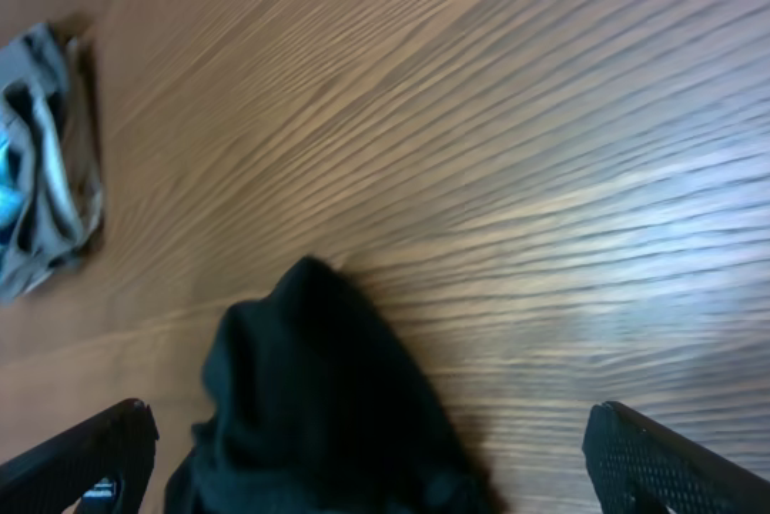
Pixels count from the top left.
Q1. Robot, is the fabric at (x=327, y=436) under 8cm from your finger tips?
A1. Nope

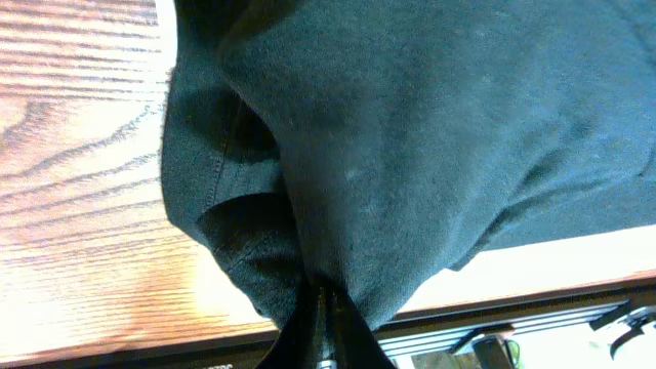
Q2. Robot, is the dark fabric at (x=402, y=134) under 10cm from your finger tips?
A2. Yep

